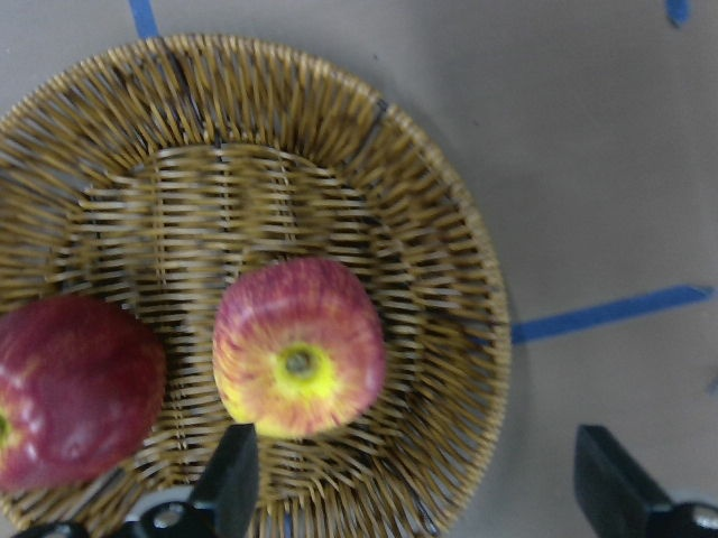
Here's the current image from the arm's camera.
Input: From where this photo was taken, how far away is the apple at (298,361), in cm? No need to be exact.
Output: 20
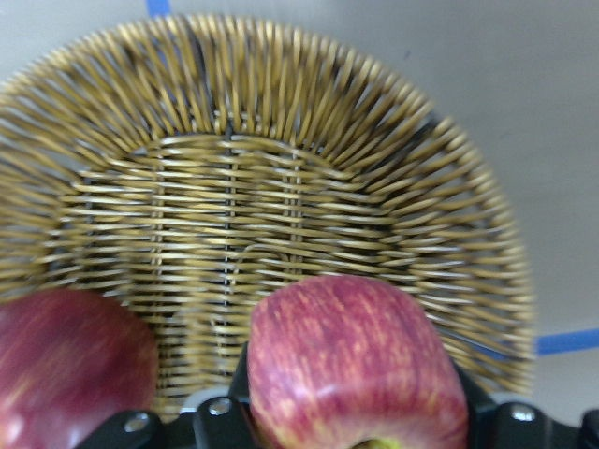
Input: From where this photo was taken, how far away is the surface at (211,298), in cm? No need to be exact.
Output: 22
